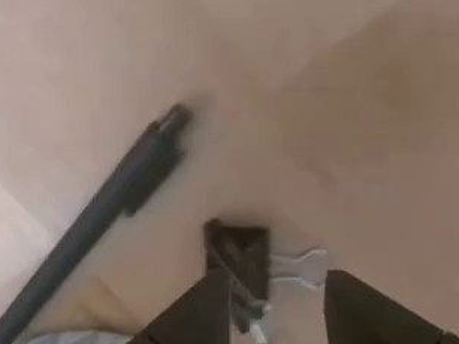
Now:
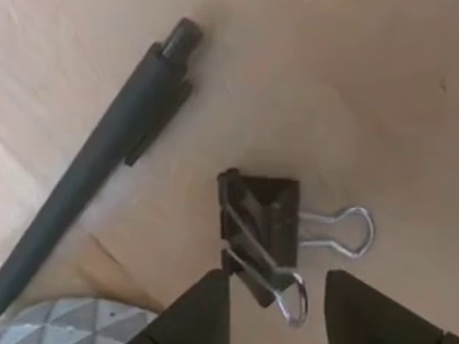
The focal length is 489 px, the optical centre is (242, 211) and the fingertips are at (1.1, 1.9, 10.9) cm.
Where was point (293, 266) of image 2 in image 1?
[265, 299]
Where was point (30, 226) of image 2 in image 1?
[40, 267]
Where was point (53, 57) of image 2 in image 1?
[62, 130]
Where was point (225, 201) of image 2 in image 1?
[209, 245]
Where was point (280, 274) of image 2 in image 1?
[256, 306]
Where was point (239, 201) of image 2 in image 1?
[221, 245]
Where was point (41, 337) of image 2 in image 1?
out of view
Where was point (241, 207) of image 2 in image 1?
[223, 250]
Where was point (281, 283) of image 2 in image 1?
[257, 313]
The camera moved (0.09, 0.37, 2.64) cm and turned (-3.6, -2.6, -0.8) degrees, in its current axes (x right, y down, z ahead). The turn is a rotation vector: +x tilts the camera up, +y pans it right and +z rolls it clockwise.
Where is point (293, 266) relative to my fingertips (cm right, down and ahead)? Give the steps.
In image 1: (265, 299)
Lens distortion: small
Without the rotation = (265, 299) rotated by (3.6, 2.6, 0.8) degrees = (286, 268)
Shift in x = 286 - 293 = -7 px, too small to triangulate
Depth by eye ≈ 11.9 cm
Right of the camera = (x - centre x) * depth / focal length = (293 - 242) * 11.9 / 489 = 1.2 cm
Down from the camera = (y - centre y) * depth / focal length = (266 - 211) * 11.9 / 489 = 1.3 cm
From the fingertips = (right, down, depth) - fingertips = (1.2, 1.3, 11.9) - (1.1, 1.9, 10.9) = (0.1, -0.6, 1.0) cm
Is that point where the fingertips would close? maybe
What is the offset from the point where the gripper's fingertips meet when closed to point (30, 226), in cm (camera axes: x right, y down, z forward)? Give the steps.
In image 1: (40, 267)
Lens distortion: small
Without the rotation = (40, 267) rotated by (3.6, 2.6, 0.8) degrees = (66, 233)
Shift in x = 66 - 30 = 36 px
Pixels from centre = 66 - 242 = -176 px
Depth = (focal length * move right - pixels from centre * move ahead) / shift = (489 * 0.09 - (-176) * 2.64) / 36 = (44.01 - (-464.64)) / 36 = 508.65 / 36 = 14.1 cm
Right of the camera = (x - centre x) * depth / focal length = (30 - 242) * 14.1 / 489 = -6.1 cm
Down from the camera = (y - centre y) * depth / focal length = (226 - 211) * 14.1 / 489 = 0.4 cm
From the fingertips = (right, down, depth) - fingertips = (-6.1, 0.4, 14.1) - (1.1, 1.9, 10.9) = (-7.2, -1.5, 3.2) cm
Is that point where the fingertips would close? no
